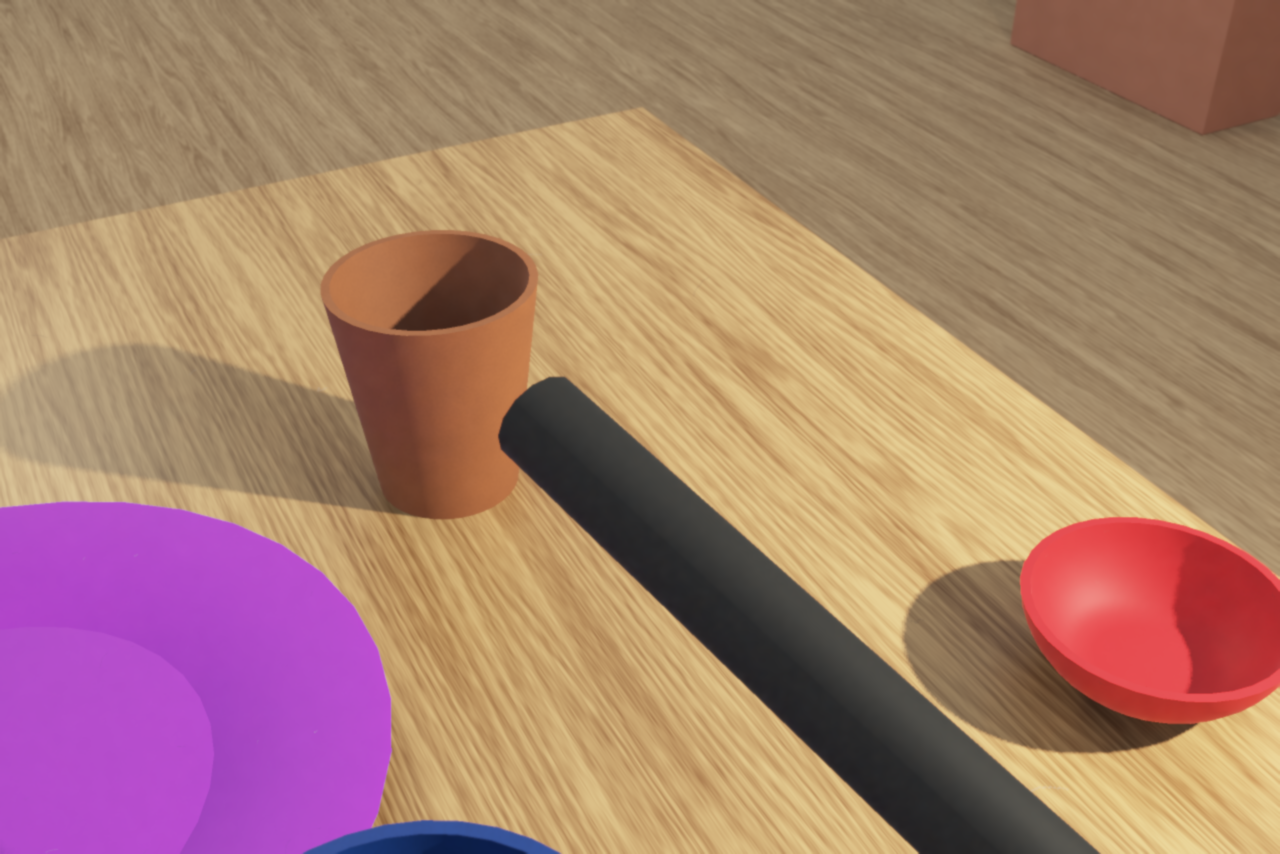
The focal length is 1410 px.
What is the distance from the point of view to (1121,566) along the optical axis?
455 millimetres

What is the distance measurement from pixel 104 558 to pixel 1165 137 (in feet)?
7.510

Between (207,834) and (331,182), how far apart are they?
0.421 m

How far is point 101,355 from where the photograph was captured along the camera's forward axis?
0.589 m

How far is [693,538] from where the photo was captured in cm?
27.8

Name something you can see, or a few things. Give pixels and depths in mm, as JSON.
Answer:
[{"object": "cup", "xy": [435, 375], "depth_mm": 454}]

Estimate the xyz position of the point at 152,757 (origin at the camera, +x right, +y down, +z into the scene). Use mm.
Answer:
(-140, 95, 403)

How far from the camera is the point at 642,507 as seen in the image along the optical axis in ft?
0.931

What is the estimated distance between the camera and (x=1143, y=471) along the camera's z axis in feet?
5.356

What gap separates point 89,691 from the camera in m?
0.425

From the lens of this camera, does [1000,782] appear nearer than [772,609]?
Yes

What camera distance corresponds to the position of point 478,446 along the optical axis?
1.575 feet

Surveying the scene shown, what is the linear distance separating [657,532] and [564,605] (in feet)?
0.615

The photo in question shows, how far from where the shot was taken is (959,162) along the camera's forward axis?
233.1 cm

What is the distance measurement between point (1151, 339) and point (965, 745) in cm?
174.6

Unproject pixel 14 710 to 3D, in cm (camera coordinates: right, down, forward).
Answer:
(-18.6, 8.4, 41.9)

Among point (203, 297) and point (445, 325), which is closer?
point (445, 325)

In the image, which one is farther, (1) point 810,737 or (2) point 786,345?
(2) point 786,345
